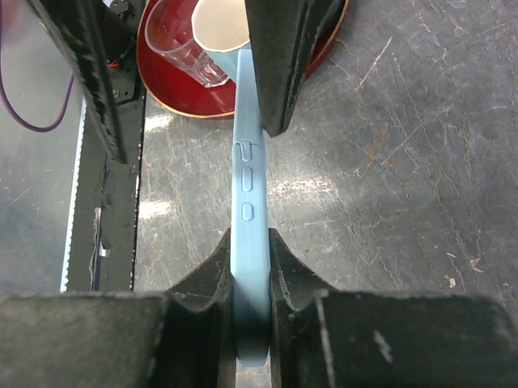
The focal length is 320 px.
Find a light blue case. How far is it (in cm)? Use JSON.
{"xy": [248, 238], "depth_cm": 9.8}
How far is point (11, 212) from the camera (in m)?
0.521
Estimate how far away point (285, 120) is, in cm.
11.9
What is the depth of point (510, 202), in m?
0.266
